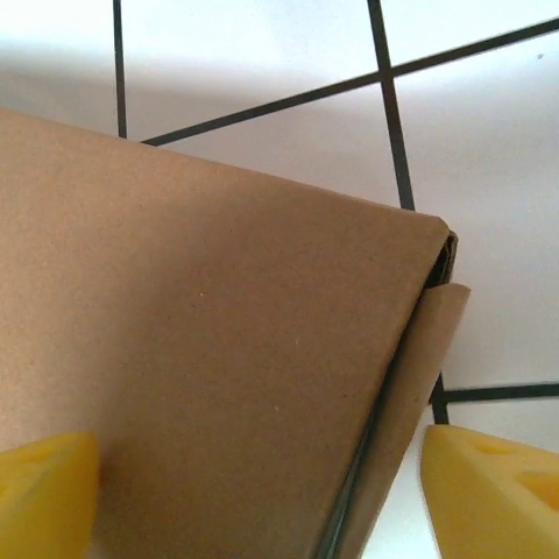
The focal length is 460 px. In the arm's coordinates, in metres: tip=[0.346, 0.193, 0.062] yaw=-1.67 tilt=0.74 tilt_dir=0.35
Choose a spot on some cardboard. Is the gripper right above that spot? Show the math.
Cardboard: pixel (204, 313)
Where the gripper would land: (259, 454)
Error right in the image ≈ -0.012 m
Error up in the image ≈ 0.029 m
Image right, in the arm's axes = (cos(yaw), sin(yaw)) = (cos(-1.67), sin(-1.67)) = (-0.099, -0.995)
Image up, in the arm's axes = (-sin(yaw), cos(yaw)) = (0.995, -0.099)
Move = error right × image right + error up × image up = -0.012 × (-0.099, -0.995) + 0.029 × (0.995, -0.099) = (0.030, 0.009) m
New position = tip + move = (0.346, 0.193) + (0.030, 0.009) = (0.376, 0.202) m
Distance to move = √(0.030² + 0.009²) = 0.031 m
Lined up (within 0.02 m)? 0.031 ≥ 0.02, so no
